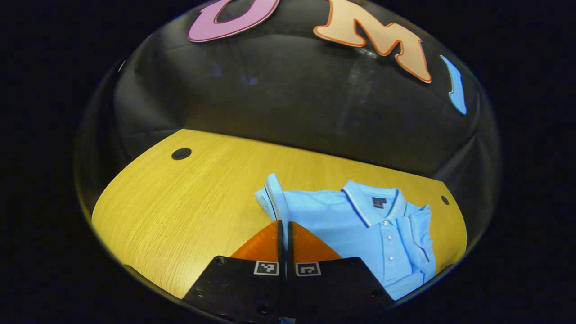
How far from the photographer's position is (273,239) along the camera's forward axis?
103mm

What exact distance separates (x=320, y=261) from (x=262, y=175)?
0.685ft

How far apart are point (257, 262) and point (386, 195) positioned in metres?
0.293

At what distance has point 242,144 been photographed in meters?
0.344

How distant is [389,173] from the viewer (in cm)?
34.0

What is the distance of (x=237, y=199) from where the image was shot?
208 millimetres

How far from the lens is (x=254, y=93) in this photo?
27.1cm

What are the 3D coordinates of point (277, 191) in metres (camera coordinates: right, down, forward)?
(-0.011, 0.034, 0.157)

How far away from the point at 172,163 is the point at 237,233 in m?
0.230

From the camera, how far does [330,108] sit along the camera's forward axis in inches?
11.00

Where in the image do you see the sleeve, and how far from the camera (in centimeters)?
[275, 198], 15.2 centimeters

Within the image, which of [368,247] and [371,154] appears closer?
[368,247]

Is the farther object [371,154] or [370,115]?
[371,154]

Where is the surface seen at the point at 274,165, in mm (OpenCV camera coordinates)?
(-28, 4, 294)

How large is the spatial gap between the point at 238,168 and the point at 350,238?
0.790 ft

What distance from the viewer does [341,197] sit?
23.7 cm

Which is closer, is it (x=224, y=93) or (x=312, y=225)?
(x=312, y=225)

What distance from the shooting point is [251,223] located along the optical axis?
178 millimetres
